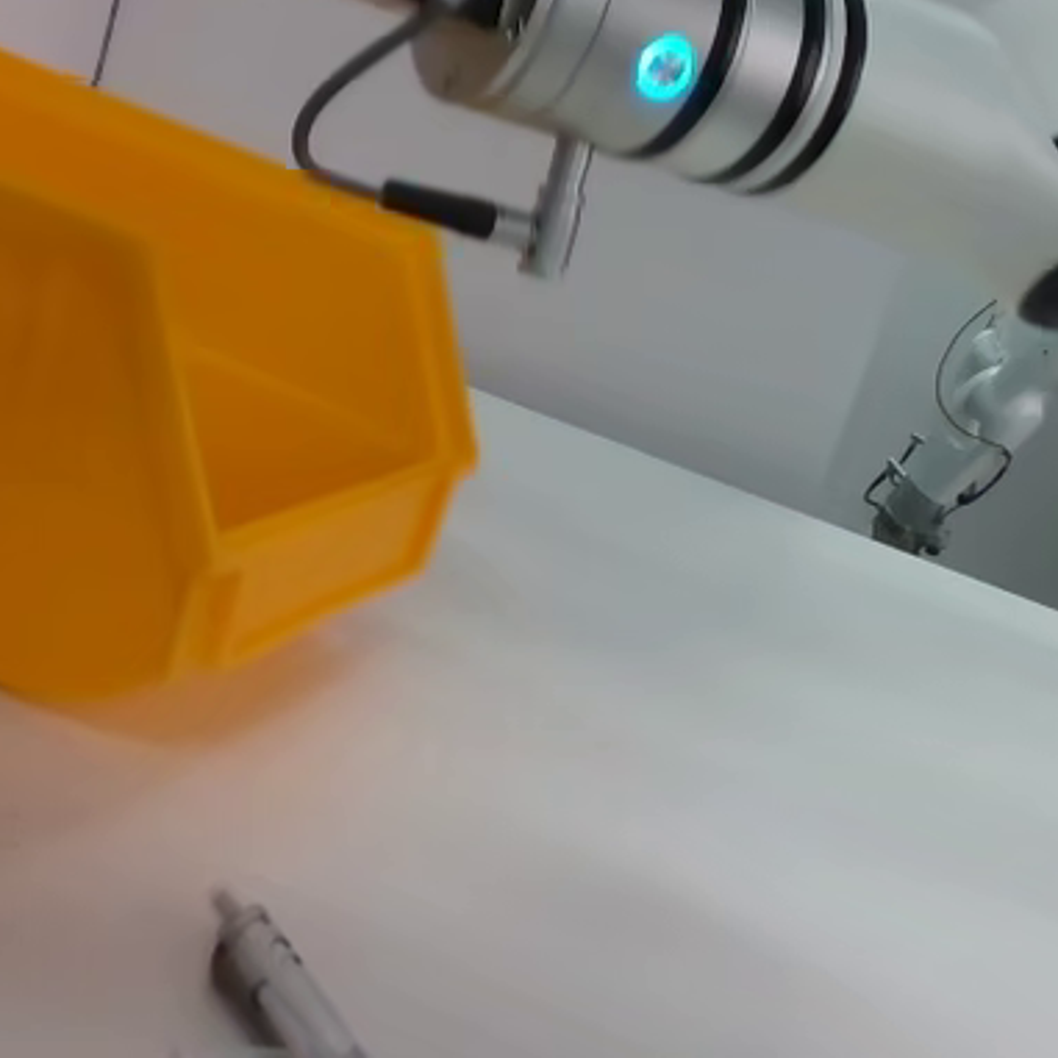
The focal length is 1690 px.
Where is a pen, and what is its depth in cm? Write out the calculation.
Location: (284, 984)
Opposite edges: (234, 1012), (305, 964)
Size in the image = √((305 - 234)² + (1012 - 964)²) = 86 px
Physical size ≈ 1.6 cm
Distance = focal length · physical size / size in the image = 1690 · 1.6 / 86 = 31.4 cm
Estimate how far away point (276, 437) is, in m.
0.495
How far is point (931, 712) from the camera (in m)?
0.588
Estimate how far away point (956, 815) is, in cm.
51.3
